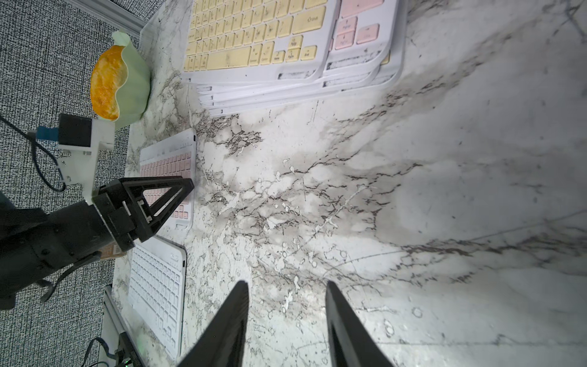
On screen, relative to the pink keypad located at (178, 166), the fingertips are lower.
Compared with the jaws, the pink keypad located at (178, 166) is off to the left.
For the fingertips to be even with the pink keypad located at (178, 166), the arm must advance 27.0cm.
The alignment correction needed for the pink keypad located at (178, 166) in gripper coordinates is 19.3cm to the left and 5.6cm down.
